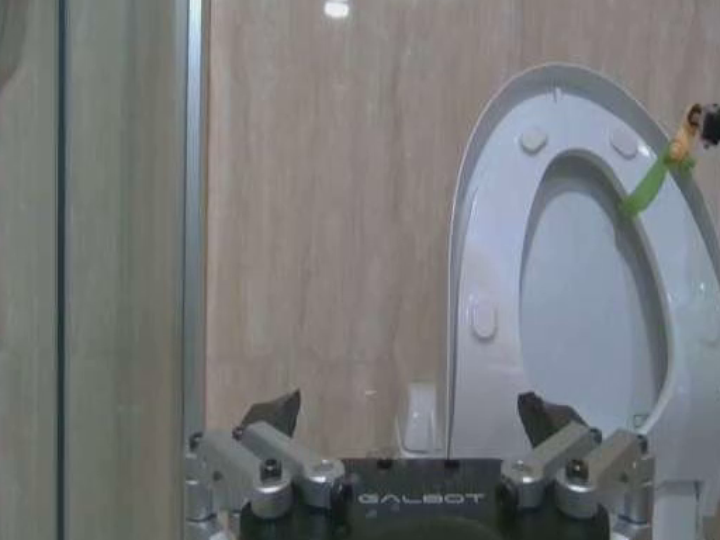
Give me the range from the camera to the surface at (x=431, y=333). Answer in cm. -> around 88.8cm
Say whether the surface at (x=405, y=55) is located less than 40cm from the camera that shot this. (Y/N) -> N
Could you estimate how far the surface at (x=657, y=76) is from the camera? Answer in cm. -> around 90.4cm
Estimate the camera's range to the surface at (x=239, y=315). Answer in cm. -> around 85.9cm
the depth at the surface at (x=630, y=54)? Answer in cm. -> around 89.9cm
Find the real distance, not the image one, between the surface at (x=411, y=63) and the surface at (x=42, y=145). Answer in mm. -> around 622mm
